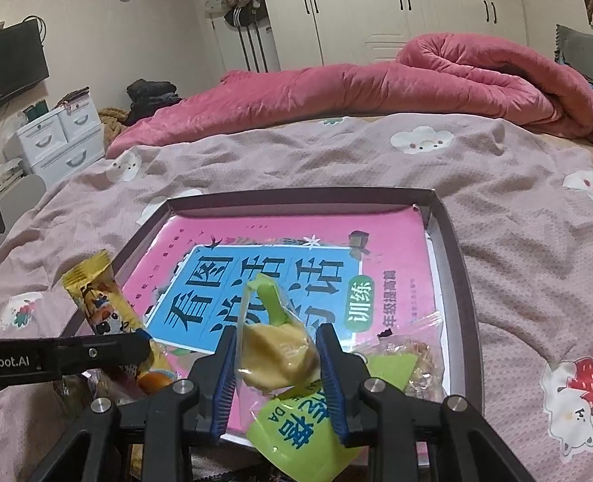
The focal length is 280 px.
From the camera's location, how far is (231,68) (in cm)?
286.2

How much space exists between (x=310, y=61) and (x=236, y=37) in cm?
117.9

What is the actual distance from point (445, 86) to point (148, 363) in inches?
29.04

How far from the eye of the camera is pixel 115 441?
0.046 meters

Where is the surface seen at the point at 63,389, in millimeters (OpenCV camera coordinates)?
(-153, 95, 115)

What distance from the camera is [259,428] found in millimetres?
85

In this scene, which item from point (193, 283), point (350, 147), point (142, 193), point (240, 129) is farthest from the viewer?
point (240, 129)

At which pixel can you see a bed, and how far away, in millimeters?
(510,225), 192 millimeters

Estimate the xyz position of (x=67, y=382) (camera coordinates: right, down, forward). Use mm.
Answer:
(-151, 91, 119)

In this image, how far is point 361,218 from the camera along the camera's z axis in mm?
266

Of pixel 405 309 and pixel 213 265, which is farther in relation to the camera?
pixel 213 265

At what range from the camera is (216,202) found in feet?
1.007

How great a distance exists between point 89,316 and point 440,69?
95.2 centimetres

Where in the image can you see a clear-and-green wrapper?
[278, 355]

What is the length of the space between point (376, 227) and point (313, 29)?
2.512 m

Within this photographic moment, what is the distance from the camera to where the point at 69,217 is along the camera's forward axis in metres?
0.392

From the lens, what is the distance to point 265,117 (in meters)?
0.611

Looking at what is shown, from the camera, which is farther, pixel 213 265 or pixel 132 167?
pixel 132 167

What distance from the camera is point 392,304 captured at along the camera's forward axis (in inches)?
7.32
